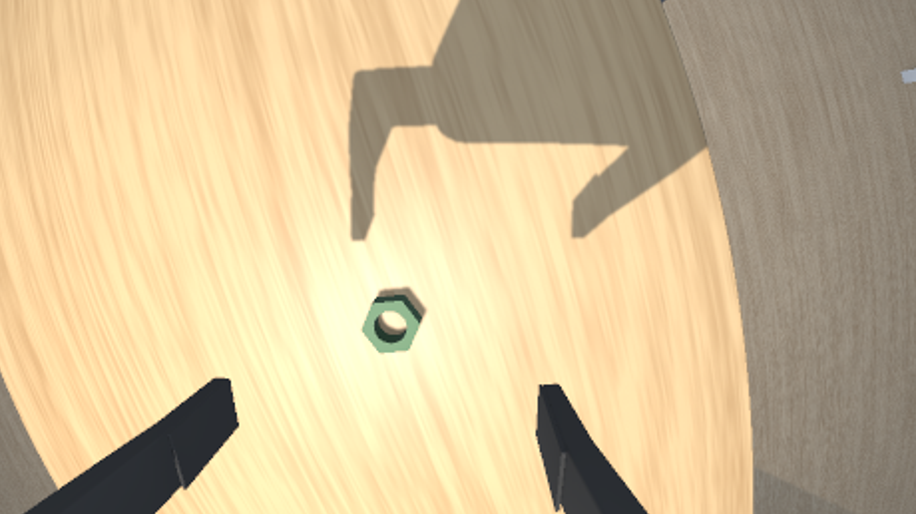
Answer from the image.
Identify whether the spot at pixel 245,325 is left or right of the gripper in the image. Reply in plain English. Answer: Should be left.
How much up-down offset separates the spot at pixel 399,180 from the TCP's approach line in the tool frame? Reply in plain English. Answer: Go 5.9 cm up.
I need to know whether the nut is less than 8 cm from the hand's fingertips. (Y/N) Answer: N.
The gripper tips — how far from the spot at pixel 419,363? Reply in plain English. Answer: The gap is 12.7 cm.
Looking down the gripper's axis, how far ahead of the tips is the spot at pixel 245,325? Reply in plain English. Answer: Something like 12.1 cm.
